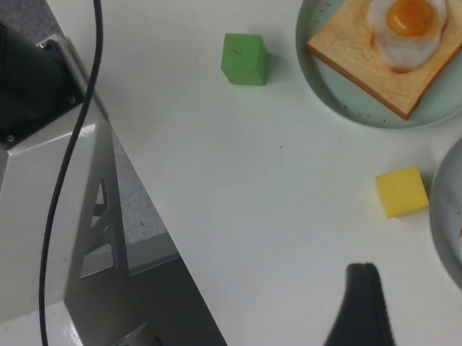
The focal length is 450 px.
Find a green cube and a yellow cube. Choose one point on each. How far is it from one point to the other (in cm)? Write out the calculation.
Green cube: pixel (243, 66), depth ≈ 41.4 cm
Yellow cube: pixel (399, 184), depth ≈ 37.4 cm
Difference across the image ≈ 17.1 cm
Depth difference = 41.4 − 37.4 = 4.0 cm
Distance = √(difference across the image² + depth difference²) = √(17.1² + 4.0²) = 17.6 cm
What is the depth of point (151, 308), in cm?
64.1
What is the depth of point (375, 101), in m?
0.42
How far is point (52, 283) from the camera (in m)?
0.53
